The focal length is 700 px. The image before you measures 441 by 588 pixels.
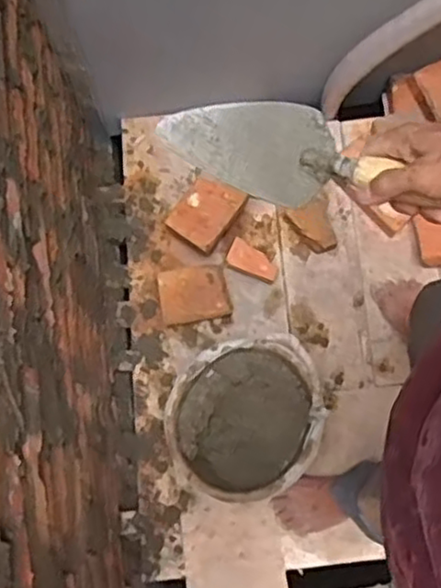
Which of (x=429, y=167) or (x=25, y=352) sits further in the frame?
(x=25, y=352)

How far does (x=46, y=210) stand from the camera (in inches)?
37.31

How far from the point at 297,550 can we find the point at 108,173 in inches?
32.21

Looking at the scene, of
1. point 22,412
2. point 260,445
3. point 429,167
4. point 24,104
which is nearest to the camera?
point 429,167

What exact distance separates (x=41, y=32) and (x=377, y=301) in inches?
29.72

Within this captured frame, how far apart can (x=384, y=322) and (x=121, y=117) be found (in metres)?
0.658

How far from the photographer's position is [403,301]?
1.305 meters

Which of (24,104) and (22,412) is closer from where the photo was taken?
(22,412)

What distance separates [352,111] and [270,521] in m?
0.845

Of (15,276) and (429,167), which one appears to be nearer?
(429,167)

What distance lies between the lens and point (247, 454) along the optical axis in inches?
46.01

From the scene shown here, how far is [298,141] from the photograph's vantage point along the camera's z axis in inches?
24.14

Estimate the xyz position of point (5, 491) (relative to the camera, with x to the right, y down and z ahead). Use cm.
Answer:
(-18.0, 16.6, 61.2)

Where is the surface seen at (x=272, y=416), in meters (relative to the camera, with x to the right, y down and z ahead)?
(0.088, 0.200, 1.165)

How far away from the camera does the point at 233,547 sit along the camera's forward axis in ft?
4.069

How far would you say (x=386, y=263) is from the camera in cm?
134.9

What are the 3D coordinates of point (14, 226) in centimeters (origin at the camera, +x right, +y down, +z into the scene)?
(-21.7, -7.3, 75.1)

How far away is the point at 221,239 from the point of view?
4.407ft

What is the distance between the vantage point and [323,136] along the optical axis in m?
0.606

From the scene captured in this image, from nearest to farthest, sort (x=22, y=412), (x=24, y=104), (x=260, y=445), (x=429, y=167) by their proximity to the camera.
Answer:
(x=429, y=167), (x=22, y=412), (x=24, y=104), (x=260, y=445)

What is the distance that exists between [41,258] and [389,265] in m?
0.716

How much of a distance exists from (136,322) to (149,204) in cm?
23.3

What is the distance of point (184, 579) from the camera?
48.79 inches
